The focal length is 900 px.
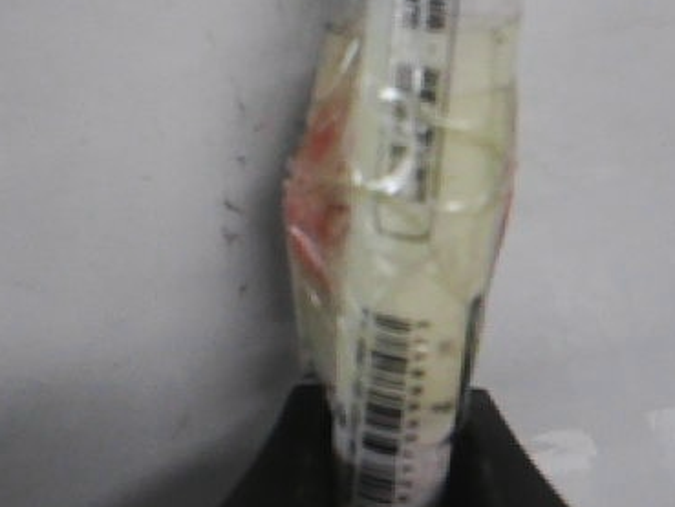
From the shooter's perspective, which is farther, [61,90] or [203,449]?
[203,449]

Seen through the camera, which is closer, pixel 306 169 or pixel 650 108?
pixel 306 169

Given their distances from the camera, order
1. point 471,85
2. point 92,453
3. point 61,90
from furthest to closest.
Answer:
point 92,453 → point 61,90 → point 471,85

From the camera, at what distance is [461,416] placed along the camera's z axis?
10.0 cm

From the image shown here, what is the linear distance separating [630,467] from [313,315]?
79mm

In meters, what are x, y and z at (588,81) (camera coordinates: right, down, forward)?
(0.035, -0.024, 0.123)

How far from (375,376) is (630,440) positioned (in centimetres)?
7.7

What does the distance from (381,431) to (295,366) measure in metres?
0.040

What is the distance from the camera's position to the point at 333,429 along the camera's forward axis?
102 millimetres

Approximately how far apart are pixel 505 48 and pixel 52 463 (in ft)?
0.277

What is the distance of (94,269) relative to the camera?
0.396ft

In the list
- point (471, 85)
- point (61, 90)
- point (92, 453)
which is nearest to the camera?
point (471, 85)

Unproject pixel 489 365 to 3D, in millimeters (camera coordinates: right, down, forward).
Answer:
(23, 17, 139)

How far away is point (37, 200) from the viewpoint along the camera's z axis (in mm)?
115

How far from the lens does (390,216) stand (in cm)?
8.5

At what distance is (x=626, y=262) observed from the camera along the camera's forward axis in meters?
0.136

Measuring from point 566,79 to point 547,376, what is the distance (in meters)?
0.048

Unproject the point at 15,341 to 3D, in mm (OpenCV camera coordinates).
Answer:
(-42, 11, 123)

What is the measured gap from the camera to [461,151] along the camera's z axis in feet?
0.271

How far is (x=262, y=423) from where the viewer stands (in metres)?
0.136

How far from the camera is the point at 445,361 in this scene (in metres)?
0.091

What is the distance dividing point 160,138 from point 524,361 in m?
0.065

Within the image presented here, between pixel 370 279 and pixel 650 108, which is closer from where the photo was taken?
pixel 370 279
